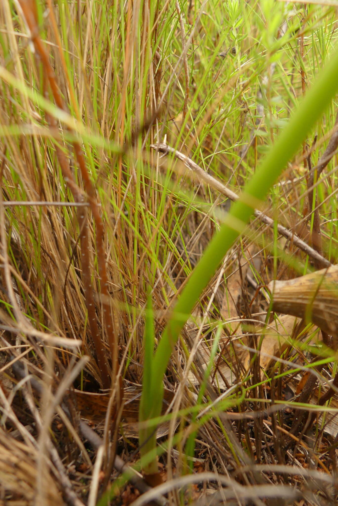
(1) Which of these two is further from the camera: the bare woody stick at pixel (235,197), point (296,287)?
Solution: That's the bare woody stick at pixel (235,197).
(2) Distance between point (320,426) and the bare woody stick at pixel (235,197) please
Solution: Looks like 14.5 centimetres.
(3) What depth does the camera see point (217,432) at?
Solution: Depth: 23.7 centimetres.
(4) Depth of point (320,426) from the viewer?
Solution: Estimated at 27.0 centimetres.
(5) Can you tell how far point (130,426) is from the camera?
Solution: I'd estimate 24.1 centimetres.
